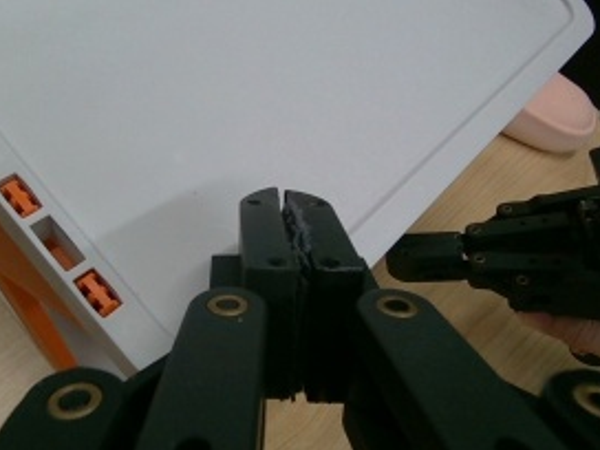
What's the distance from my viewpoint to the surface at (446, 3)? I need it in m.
about 0.186 m

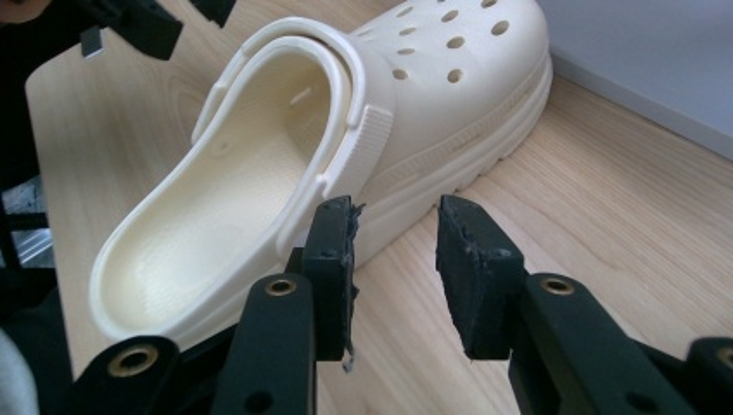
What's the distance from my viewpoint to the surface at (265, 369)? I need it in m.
about 0.054 m

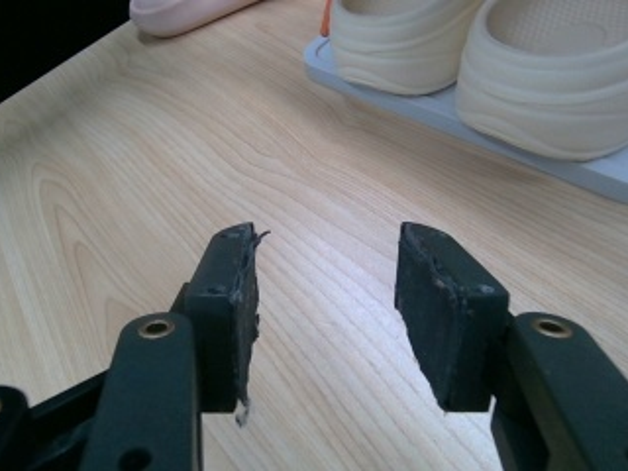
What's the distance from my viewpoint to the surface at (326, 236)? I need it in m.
about 0.225 m

